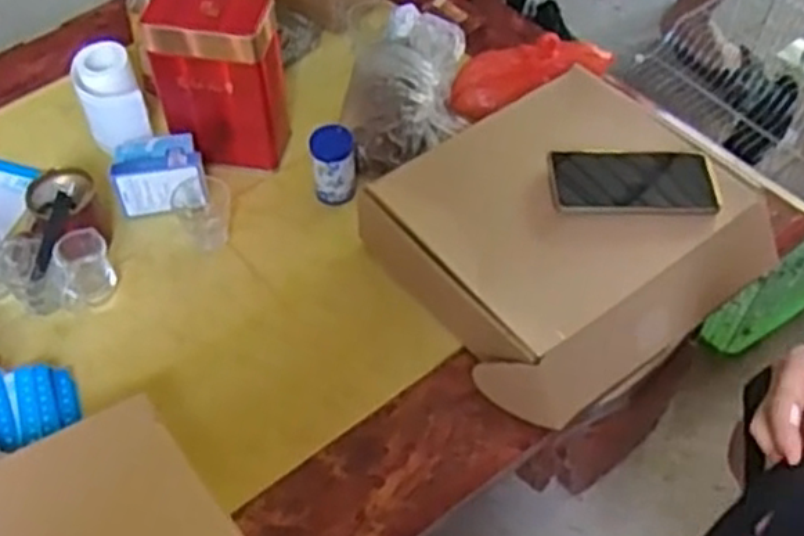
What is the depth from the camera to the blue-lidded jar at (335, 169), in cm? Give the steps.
Edge pixels: (327, 123), (340, 205)
Physical size across the line of sight ≈ 9.4 cm
Size in the image = √((340 - 327)² + (205 - 123)²) = 83 px
Focal length ≈ 920 px
Depth = focal length × physical size / size in the image = 920 × 9.4 / 83 = 104.2 cm
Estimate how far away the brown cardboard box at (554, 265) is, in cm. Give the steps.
Edge pixels: (479, 391), (743, 180)
Physical size across the line of sight ≈ 34.9 cm
Size in the image = √((743 - 479)² + (391 - 180)²) = 338 px
Depth = focal length × physical size / size in the image = 920 × 34.9 / 338 = 95.0 cm
